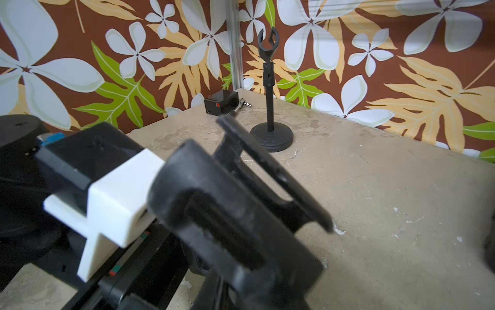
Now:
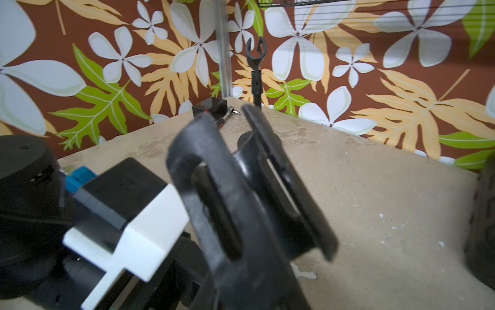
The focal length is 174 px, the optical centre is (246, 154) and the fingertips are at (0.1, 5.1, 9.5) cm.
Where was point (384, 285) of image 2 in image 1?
[396, 278]
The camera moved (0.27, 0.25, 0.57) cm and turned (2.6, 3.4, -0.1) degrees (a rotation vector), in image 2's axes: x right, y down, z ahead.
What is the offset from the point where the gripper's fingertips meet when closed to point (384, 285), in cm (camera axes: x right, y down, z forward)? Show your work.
In image 1: (396, 278)
Lens distortion: small
Without the rotation = (396, 278) rotated by (-2.6, -3.4, 0.1) degrees = (383, 284)
Parallax in x = 383 − 384 = -1 px, too small to triangulate
Depth by eye ≈ 20.7 cm
Right of the camera ≈ 16.5 cm
Down from the camera ≈ 14.5 cm
From the fingertips = (right, down, depth) − fingertips = (16.5, 14.5, 20.7) − (0.1, 5.1, 9.5) = (16.4, 9.4, 11.2) cm
Between the fingers? no
